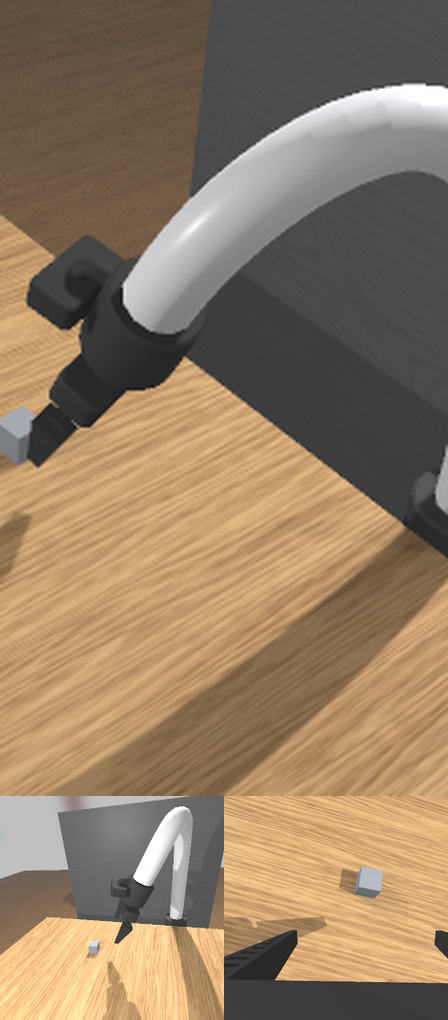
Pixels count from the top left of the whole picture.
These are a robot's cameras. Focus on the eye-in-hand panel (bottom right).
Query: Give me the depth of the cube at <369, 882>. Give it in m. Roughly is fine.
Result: Approx. 0.22 m.
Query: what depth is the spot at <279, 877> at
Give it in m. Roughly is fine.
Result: Approx. 0.25 m.
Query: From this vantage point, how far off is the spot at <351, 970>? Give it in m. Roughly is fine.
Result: Approx. 0.22 m.
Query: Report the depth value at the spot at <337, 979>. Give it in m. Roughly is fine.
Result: Approx. 0.22 m.
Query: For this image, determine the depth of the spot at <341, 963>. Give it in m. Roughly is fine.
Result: Approx. 0.23 m.
